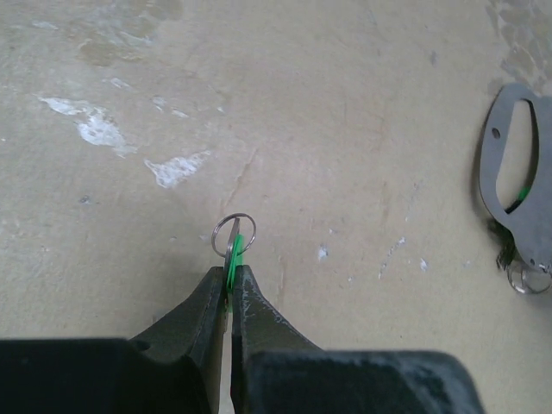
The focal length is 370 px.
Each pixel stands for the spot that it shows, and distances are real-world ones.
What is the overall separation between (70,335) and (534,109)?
0.336 meters

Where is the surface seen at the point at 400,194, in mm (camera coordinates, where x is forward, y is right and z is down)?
(225, 73, -7)

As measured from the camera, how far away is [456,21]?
0.267 m

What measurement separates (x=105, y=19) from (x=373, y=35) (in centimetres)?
15.5

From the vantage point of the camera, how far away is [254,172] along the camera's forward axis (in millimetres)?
186

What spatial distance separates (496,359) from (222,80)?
9.41 inches

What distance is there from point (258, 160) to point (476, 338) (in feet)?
0.584

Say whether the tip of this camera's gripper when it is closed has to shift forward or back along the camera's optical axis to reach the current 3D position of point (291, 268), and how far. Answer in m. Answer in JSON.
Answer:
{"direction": "forward", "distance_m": 0.041}

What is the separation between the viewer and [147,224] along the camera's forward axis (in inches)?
6.32

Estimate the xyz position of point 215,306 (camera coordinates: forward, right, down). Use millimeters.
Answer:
(98, -16, 27)

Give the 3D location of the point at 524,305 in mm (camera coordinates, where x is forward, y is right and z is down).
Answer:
(261, 169, 67)

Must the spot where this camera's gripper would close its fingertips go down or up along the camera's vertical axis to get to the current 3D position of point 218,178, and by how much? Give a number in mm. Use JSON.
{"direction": "up", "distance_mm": 40}

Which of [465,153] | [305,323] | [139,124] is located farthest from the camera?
[465,153]

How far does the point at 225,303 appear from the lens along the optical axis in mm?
99

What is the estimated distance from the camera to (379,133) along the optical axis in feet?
0.735

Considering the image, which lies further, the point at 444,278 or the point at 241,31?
the point at 444,278

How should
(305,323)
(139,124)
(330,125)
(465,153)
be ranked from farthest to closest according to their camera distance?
(465,153)
(330,125)
(305,323)
(139,124)

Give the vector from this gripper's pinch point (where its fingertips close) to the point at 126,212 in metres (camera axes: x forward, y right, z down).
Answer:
(0.010, -0.048, -0.024)

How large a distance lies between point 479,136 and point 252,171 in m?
0.173

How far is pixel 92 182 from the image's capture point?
0.153 metres

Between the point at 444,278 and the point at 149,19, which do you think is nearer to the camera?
the point at 149,19

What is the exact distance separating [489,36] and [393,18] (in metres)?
0.090

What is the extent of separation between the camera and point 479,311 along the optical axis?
24.2cm

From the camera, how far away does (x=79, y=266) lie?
0.482ft

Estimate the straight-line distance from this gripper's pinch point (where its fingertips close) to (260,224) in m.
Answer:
0.042

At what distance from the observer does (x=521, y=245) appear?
0.248 meters

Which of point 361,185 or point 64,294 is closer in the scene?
point 64,294
